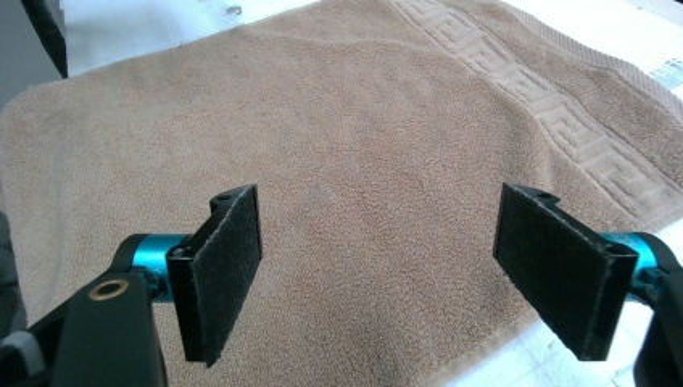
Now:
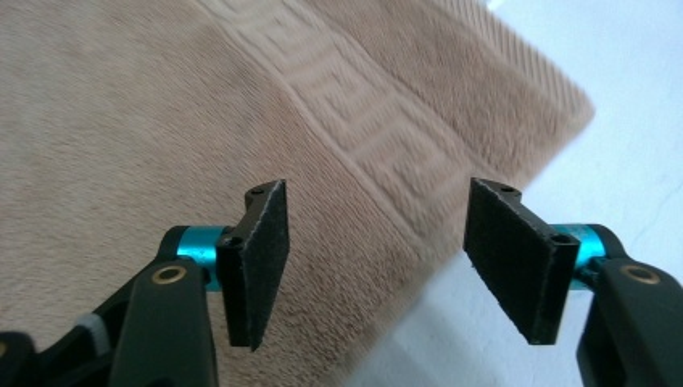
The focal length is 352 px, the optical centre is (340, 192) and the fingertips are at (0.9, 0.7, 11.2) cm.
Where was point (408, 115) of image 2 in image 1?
[617, 150]
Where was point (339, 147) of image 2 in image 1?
[572, 160]
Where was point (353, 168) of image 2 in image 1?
[584, 173]
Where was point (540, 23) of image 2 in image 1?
out of view
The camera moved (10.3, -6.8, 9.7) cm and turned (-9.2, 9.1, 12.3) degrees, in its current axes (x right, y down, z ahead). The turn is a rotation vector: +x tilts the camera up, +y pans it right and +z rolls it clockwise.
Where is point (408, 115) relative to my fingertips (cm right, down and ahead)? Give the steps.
Match in image 1: (617, 150)
Lens distortion: small
Without the rotation = (617, 150) rotated by (9.2, -9.1, -12.3) degrees = (526, 49)
Shift in x = 526 - 408 = 118 px
Pixels from centre = 526 - 340 = 186 px
Depth = (focal length * move right - pixels from centre * move ahead) / shift = (352 * 10.3 - 186 * 9.7) / 118 = (3625.6 - 1804.2) / 118 = 1821.4 / 118 = 15.4 cm
Right of the camera = (x - centre x) * depth / focal length = (408 - 340) * 15.4 / 352 = 3.0 cm
Down from the camera = (y - centre y) * depth / focal length = (115 - 192) * 15.4 / 352 = -3.4 cm
From the fingertips = (right, down, depth) - fingertips = (3.0, -3.4, 15.4) - (0.9, 0.7, 11.2) = (2.1, -4.1, 4.2) cm
Between the fingers? no
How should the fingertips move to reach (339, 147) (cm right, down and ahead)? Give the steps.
Match in image 1: (572, 160)
Lens distortion: small
Without the rotation = (572, 160) rotated by (9.2, -9.1, -12.3) degrees = (489, 66)
Shift in x = 489 - 339 = 150 px
Pixels from centre = 489 - 340 = 149 px
Depth = (focal length * move right - pixels from centre * move ahead) / shift = (352 * 10.3 - 149 * 9.7) / 150 = (3625.6 - 1445.3) / 150 = 2180.3 / 150 = 14.5 cm
Right of the camera = (x - centre x) * depth / focal length = (339 - 340) * 14.5 / 352 = 0.0 cm
Down from the camera = (y - centre y) * depth / focal length = (147 - 192) * 14.5 / 352 = -1.9 cm
From the fingertips = (right, down, depth) - fingertips = (0.0, -1.9, 14.5) - (0.9, 0.7, 11.2) = (-0.9, -2.6, 3.3) cm
Between the fingers? no
